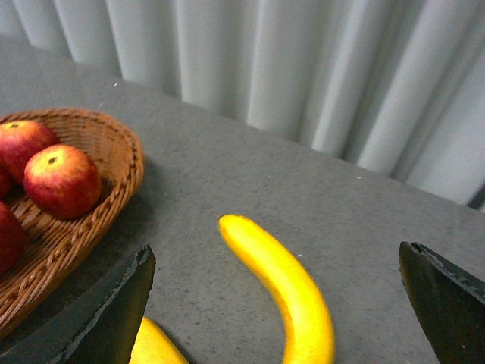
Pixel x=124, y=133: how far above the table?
6 cm
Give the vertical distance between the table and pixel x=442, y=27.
20 cm
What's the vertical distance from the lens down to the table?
27 cm
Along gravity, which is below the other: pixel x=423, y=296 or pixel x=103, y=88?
Pixel x=103, y=88
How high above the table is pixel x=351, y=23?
19 cm
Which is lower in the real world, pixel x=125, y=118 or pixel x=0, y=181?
Pixel x=125, y=118
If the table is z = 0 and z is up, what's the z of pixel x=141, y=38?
10 cm
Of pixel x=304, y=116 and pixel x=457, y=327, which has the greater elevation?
Pixel x=457, y=327
